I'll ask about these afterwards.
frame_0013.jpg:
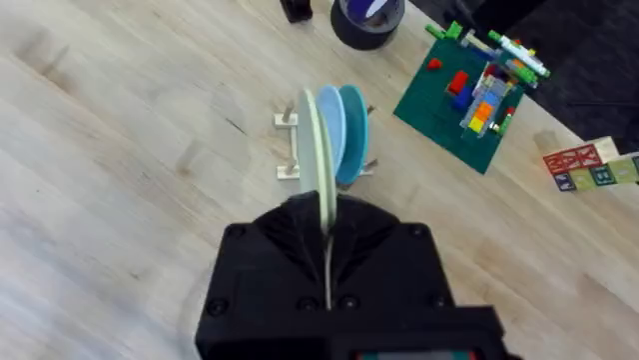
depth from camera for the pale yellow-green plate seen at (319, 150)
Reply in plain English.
Judging by eye, the pale yellow-green plate seen at (319, 150) is 188mm from the camera.
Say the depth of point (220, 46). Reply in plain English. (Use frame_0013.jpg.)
Judging by eye, point (220, 46) is 479mm from the camera.
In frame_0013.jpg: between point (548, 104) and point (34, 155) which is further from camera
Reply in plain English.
From the camera's viewpoint, the farther of point (548, 104) and point (34, 155) is point (548, 104).
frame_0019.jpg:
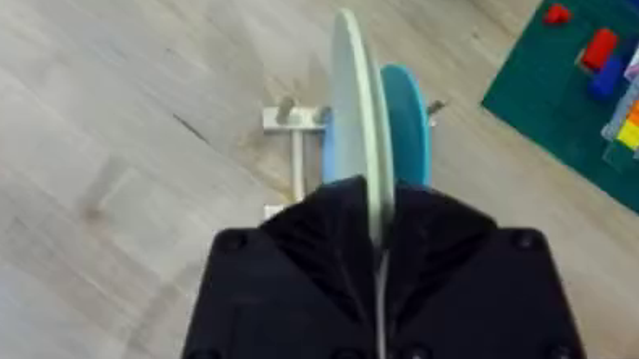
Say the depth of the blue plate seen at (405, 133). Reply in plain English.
The blue plate seen at (405, 133) is at a depth of 338mm.
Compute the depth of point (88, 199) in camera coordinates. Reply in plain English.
The camera is separated from point (88, 199) by 408mm.
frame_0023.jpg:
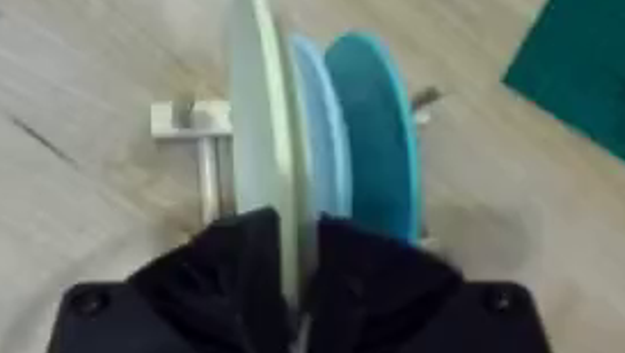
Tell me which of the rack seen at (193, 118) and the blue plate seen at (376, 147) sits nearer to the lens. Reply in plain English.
From the camera's viewpoint, the closer of the rack seen at (193, 118) and the blue plate seen at (376, 147) is the blue plate.
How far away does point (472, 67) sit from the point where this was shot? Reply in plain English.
Point (472, 67) sits 404mm from the camera.
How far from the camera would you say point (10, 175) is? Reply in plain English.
The distance between the lens and point (10, 175) is 363mm.
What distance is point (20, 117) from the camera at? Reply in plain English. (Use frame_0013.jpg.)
Measured from the camera, point (20, 117) is 417mm away.
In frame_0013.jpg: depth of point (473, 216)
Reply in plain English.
The depth of point (473, 216) is 515mm.
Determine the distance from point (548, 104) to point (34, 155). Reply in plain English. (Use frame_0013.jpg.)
Between point (548, 104) and point (34, 155), the distance is 1852mm.
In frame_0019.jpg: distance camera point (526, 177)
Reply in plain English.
Point (526, 177) has a depth from the camera of 448mm.
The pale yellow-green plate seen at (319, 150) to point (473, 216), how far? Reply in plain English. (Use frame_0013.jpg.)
A string stretched from the pale yellow-green plate seen at (319, 150) to point (473, 216) would measure 396mm.
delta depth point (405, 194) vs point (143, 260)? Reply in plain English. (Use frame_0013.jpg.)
The front-to-back separation from point (143, 260) back to point (405, 194) is 80mm.
